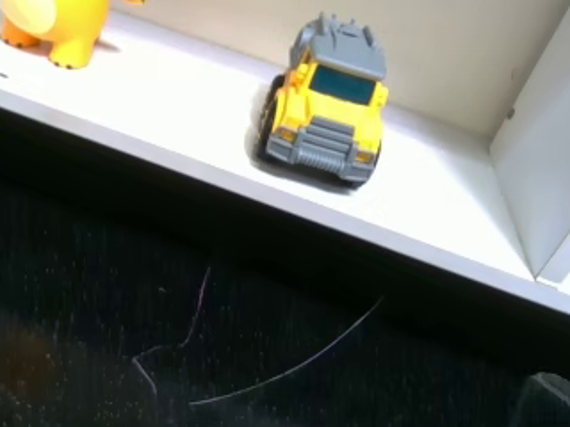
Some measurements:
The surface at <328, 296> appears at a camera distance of 40.3 cm.
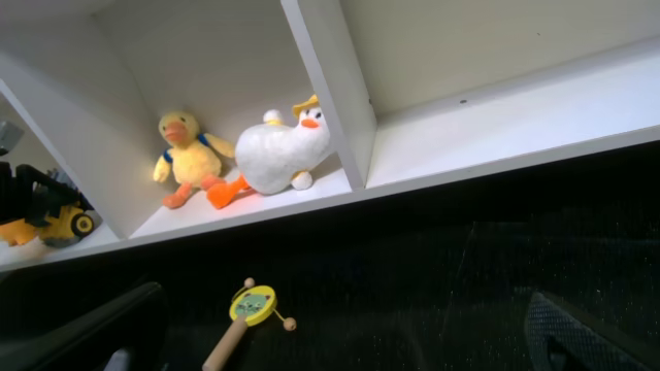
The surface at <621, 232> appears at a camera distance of 28.3 cm.
